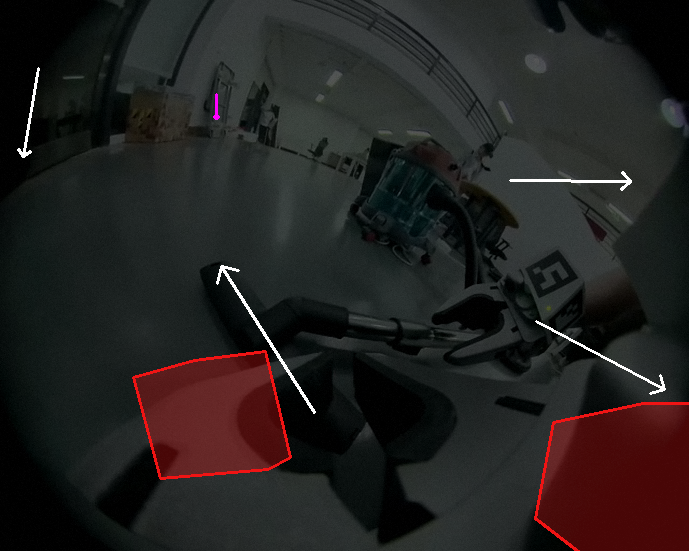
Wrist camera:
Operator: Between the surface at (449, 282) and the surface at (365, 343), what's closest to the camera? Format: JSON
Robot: {"answer": "surface at (365, 343)"}
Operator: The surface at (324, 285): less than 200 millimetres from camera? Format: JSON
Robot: {"answer": false}
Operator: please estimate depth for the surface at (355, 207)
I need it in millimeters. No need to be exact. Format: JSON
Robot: {"answer_mm": 786}
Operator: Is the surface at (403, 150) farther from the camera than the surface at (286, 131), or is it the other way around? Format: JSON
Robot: {"answer": "surface at (286, 131)"}
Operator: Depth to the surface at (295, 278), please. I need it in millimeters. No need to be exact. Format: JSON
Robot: {"answer_mm": 294}
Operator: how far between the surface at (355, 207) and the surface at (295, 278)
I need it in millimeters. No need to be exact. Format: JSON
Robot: {"answer_mm": 620}
